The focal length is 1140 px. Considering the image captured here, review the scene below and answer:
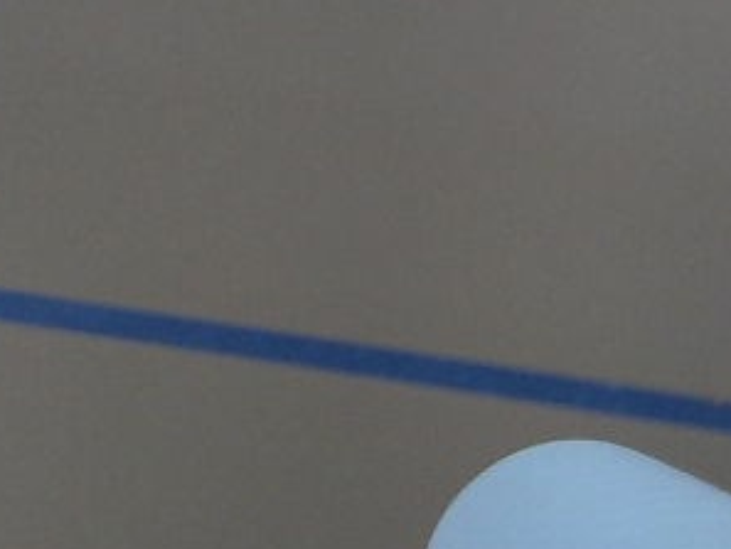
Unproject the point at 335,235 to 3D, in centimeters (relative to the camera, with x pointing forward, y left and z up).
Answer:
(37.3, 1.0, 1.3)

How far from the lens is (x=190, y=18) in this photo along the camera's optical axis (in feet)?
1.225

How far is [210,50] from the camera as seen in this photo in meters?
0.373

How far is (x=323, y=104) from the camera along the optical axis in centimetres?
37.4

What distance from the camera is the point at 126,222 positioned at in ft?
1.214

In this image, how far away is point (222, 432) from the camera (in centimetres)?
36.9

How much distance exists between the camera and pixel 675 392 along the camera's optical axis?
0.376m

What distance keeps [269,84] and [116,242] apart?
2.81 inches

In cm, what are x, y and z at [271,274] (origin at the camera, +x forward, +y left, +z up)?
(37.2, 3.0, 0.0)

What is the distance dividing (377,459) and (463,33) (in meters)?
0.142

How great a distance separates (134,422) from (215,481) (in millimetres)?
32

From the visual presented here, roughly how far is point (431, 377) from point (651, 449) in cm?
7.4

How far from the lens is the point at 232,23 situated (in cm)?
37.4

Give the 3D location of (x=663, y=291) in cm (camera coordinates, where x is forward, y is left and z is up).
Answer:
(37.7, -9.7, -0.5)

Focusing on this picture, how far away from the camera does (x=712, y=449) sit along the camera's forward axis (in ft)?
1.234

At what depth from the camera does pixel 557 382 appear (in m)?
0.375

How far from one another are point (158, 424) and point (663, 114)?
194mm

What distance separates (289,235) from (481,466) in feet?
0.316
